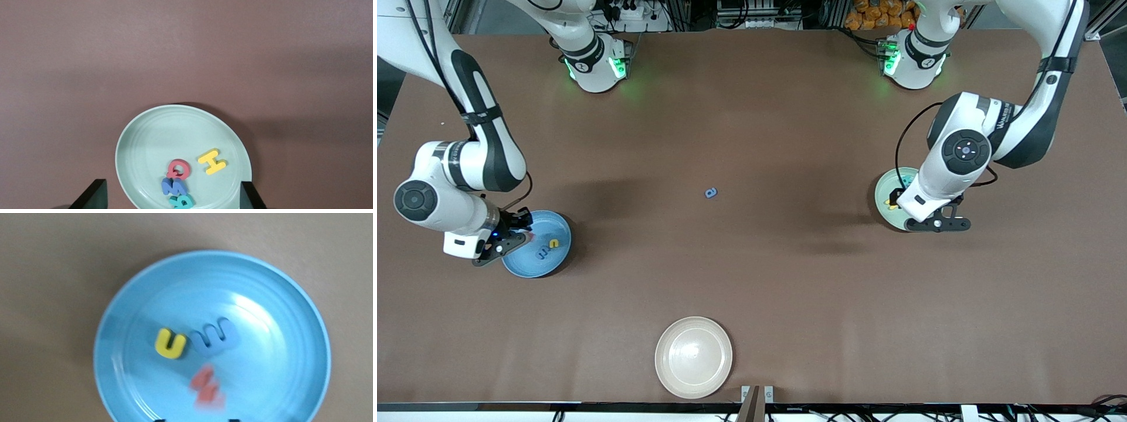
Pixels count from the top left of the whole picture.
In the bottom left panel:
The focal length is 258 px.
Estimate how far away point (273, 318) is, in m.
0.219
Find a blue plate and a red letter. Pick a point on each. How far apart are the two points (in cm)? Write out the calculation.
Blue plate: pixel (278, 311), depth ~ 21.6 cm
Red letter: pixel (208, 387), depth ~ 23.7 cm
Difference across the image ~ 9.1 cm
Depth difference = 23.7 - 21.6 = 2.1 cm
Total distance = sqrt(difference across the image**2 + depth difference**2) = sqrt(9.1**2 + 2.1**2) = 9.3 cm
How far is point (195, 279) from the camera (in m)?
0.207
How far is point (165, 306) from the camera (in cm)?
21.6
